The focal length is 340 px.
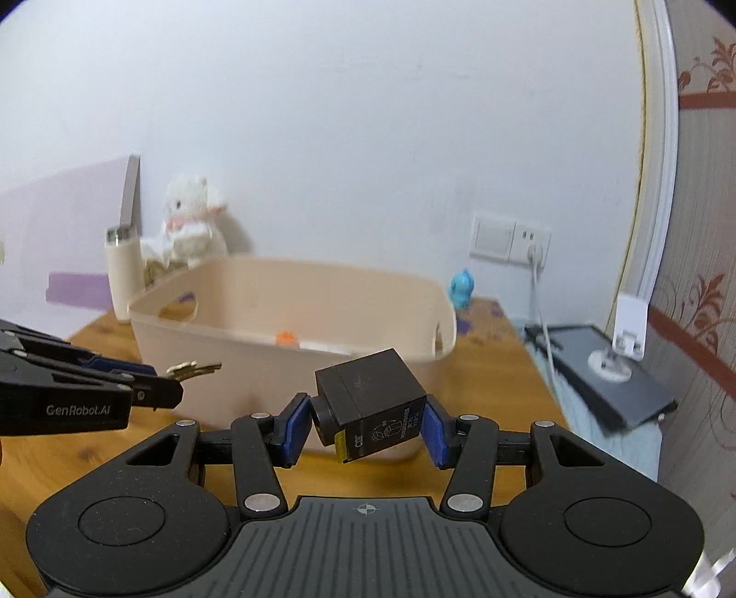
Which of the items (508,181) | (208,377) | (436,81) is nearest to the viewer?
(208,377)

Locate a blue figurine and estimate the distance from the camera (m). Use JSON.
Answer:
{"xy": [461, 287], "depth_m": 0.622}

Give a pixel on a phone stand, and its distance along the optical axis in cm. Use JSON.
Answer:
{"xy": [623, 337], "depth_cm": 46.5}

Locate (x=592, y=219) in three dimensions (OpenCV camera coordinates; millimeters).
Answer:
(498, -229, 610)

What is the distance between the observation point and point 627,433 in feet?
1.42

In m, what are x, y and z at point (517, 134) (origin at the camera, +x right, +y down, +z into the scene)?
(0.300, -0.377, 0.560)

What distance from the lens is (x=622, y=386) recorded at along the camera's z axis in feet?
1.57

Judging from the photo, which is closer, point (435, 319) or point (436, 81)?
point (435, 319)

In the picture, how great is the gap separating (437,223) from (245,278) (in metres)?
0.41

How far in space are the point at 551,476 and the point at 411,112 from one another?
673 millimetres

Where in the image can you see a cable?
(533,251)

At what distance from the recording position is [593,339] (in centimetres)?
62.8

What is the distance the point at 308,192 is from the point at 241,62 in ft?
1.12

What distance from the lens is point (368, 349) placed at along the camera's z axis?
43.5 cm

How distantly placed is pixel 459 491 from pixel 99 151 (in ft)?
3.43

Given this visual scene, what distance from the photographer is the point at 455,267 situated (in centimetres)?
69.4

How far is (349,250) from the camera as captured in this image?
0.70 m

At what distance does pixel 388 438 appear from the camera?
129 millimetres

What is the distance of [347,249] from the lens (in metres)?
0.70

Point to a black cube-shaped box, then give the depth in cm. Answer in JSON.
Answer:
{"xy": [372, 400], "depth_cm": 12.4}

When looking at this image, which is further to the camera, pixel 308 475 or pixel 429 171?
pixel 429 171
